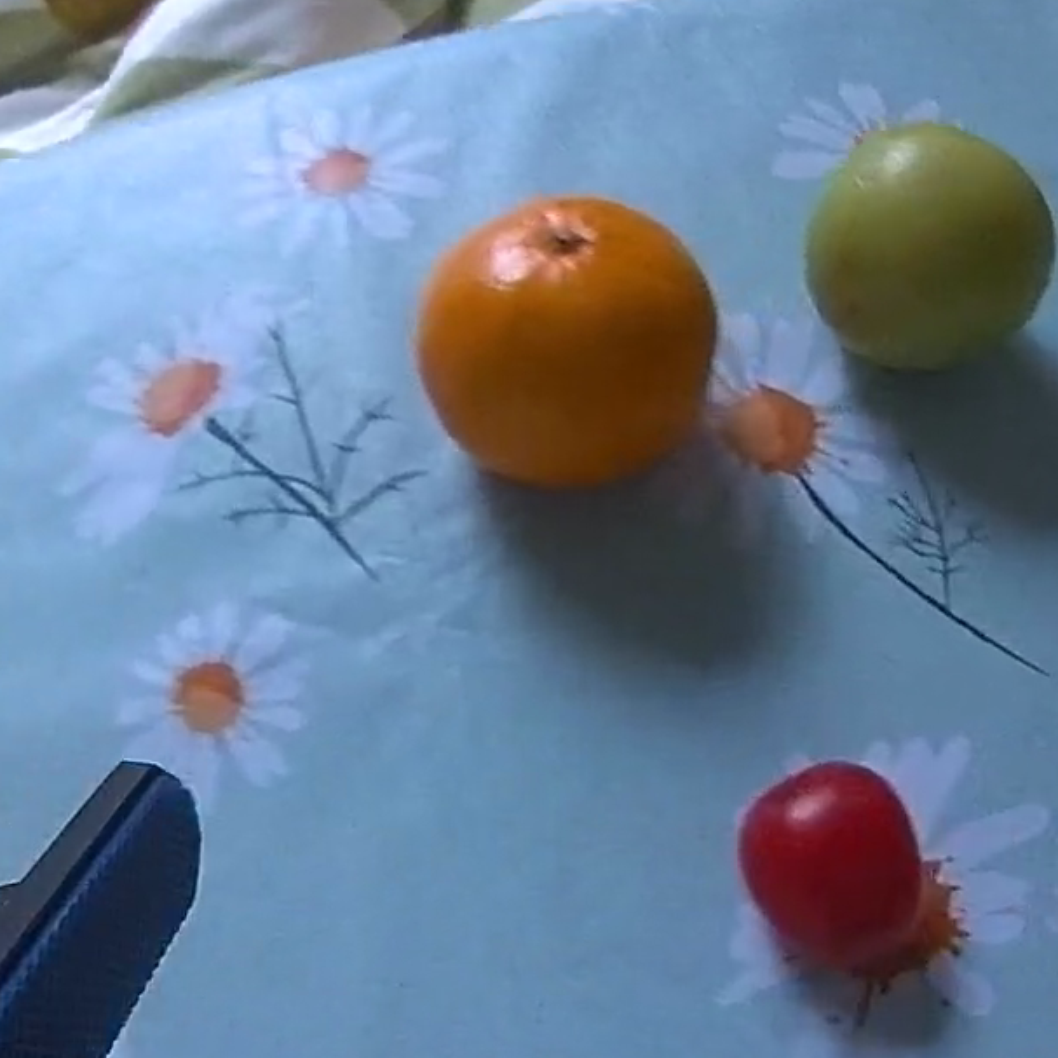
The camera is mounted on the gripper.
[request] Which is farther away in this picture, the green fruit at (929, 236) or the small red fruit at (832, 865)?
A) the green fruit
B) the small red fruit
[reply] A
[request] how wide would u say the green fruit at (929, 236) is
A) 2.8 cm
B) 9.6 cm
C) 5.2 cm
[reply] C
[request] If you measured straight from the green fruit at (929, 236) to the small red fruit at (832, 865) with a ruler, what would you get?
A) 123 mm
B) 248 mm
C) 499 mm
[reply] A
